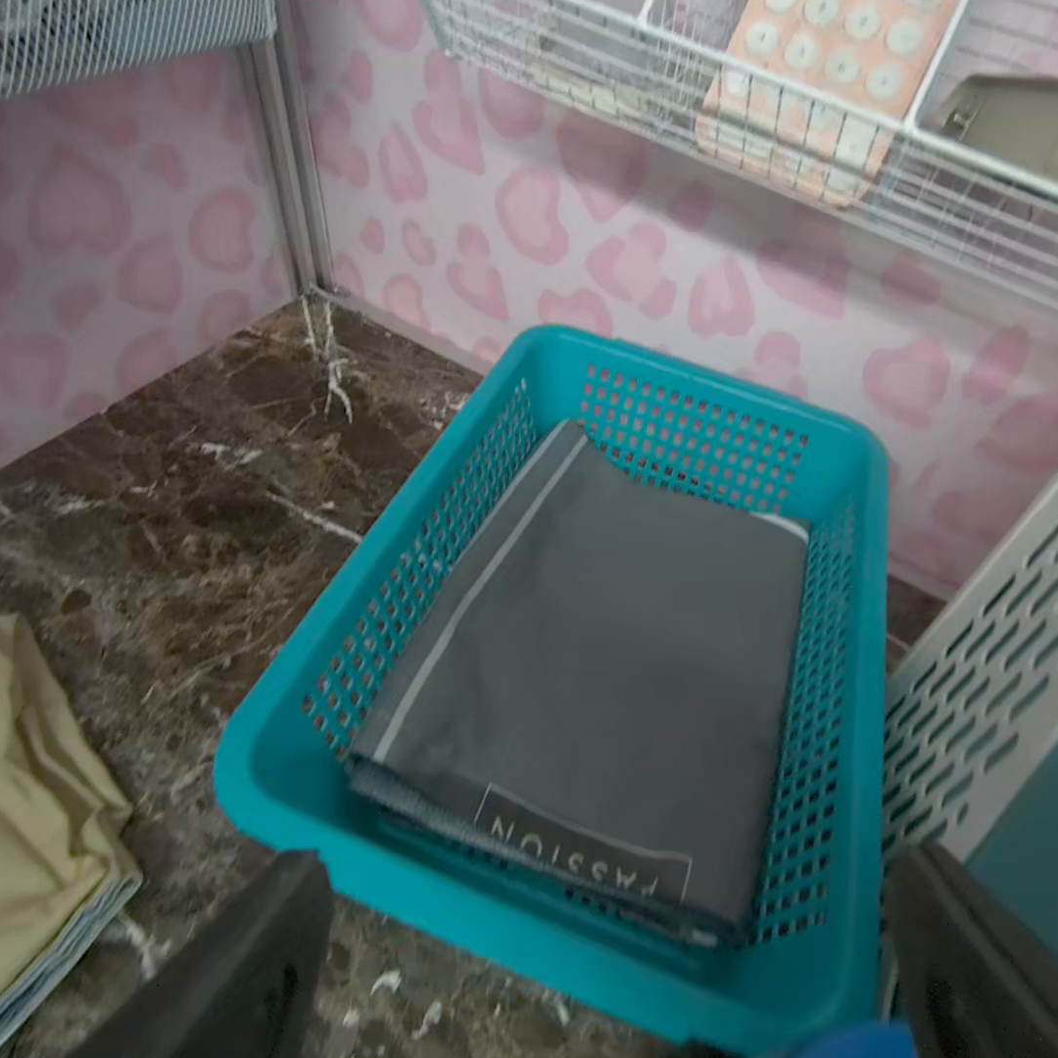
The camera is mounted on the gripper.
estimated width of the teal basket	26.0 cm
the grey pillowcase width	20.5 cm
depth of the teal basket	48.4 cm
